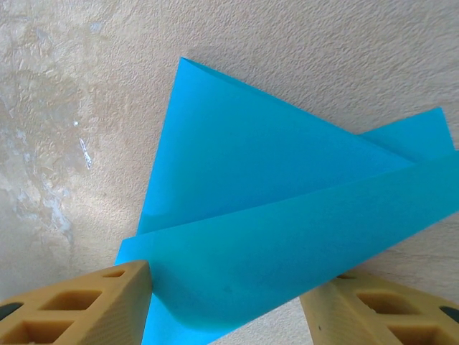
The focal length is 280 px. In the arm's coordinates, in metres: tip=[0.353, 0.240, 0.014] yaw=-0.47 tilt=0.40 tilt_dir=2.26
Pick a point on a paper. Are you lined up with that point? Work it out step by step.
Paper: pixel (268, 200)
Where the gripper would land: (229, 272)
Offset right in the image: about 0.012 m
Offset up in the image: about 0.027 m
Image right, in the arm's axes = (cos(yaw), sin(yaw)) = (cos(-0.47), sin(-0.47)) = (0.892, -0.453)
Image up, in the arm's axes = (-sin(yaw), cos(yaw)) = (0.453, 0.892)
Move = offset right * image right + offset up * image up = 0.012 * (0.892, -0.453) + 0.027 * (0.453, 0.892) = (0.023, 0.019) m
New position = tip + move = (0.353, 0.240) + (0.023, 0.019) = (0.376, 0.259) m
Distance to move = sqrt(0.023^2 + 0.019^2) = 0.030 m
Lined up (within 0.02 m)? 0.030 >= 0.02, so no
